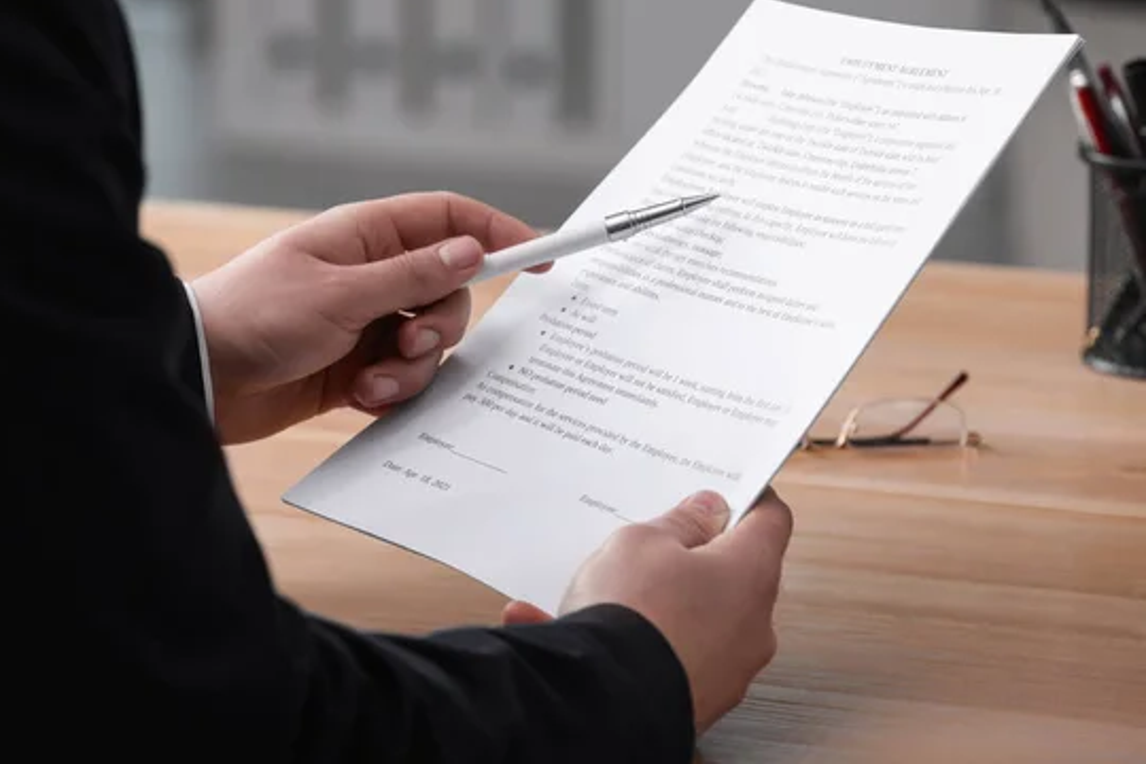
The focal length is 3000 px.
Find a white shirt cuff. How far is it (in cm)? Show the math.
Pixel: (200, 346)
Edges: (187, 283), (211, 419)
Size in the image = √((211 - 187)² + (419 - 283)²) = 138 px
Actual size ≈ 4.4 cm
Depth = focal length · actual size / size in the image = 3000 · 4.4 / 138 = 95.7 cm
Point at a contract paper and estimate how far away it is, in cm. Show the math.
Pixel: (699, 298)
Edges: (406, 546), (1074, 37)
Size in the image = √((1074 - 406)² + (546 - 37)²) = 840 px
Actual size ≈ 26.4 cm
Depth = focal length · actual size / size in the image = 3000 · 26.4 / 840 = 94.3 cm
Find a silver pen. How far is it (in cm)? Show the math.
Pixel: (588, 236)
Edges: (474, 276), (716, 196)
Size in the image = √((716 - 474)² + (276 - 196)²) = 255 px
Actual size ≈ 8.3 cm
Depth = focal length · actual size / size in the image = 3000 · 8.3 / 255 = 97.6 cm
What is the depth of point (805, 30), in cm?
100.7
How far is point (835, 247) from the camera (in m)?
0.936
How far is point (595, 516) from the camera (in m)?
0.896
